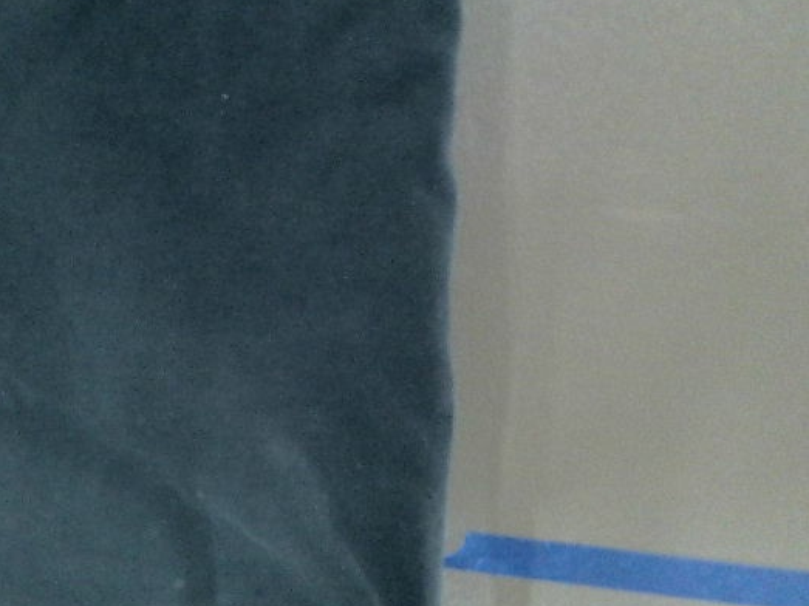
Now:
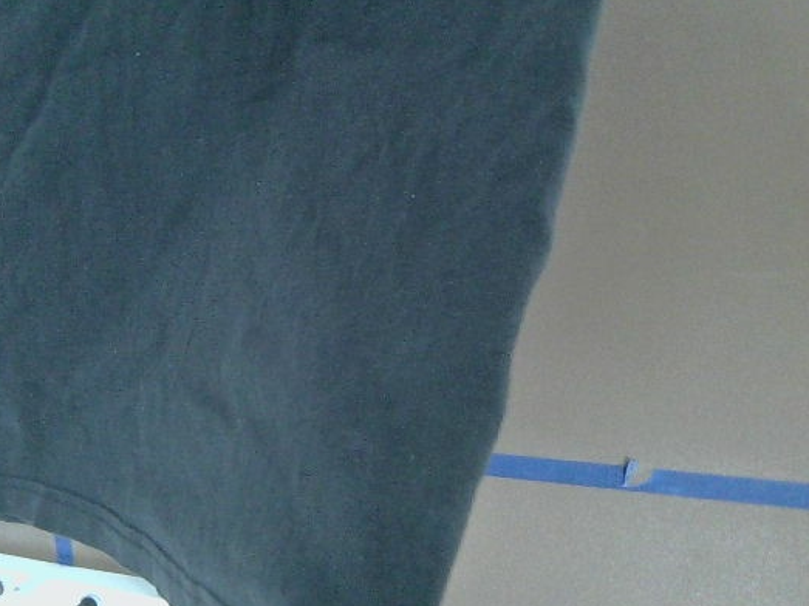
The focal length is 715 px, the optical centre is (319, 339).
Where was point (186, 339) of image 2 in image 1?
out of view
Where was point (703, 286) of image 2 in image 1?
[560, 233]
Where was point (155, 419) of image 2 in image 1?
out of view
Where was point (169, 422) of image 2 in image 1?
out of view
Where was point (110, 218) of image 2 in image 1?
out of view
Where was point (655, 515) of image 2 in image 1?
out of view
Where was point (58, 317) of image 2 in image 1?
out of view
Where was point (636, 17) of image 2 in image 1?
out of view
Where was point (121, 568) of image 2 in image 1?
out of view
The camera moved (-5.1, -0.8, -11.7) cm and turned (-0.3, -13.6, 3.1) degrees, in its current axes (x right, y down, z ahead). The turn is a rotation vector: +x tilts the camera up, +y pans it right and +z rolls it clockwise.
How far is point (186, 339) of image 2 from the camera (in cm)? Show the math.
Same point in image 1: out of view, so can't triangulate
Estimated depth ≈ 29.4 cm
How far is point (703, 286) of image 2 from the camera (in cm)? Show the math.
Same point in image 1: (560, 233)
Lens distortion: small
With the camera's turn undone = (560, 233) rotated by (0.3, 13.6, -3.1) degrees = (763, 197)
Disparity in y = 197 - 286 = -89 px
Pixels from centre = 197 - 339 = -142 px
Depth = (focal length × move down - pixels from centre × move ahead) / disparity = (715 × (-0.8) - (-142) × (-11.7)) / (-89) = (-572 - 1661.4) / (-89) = -2233.4 / (-89) = 25.1 cm
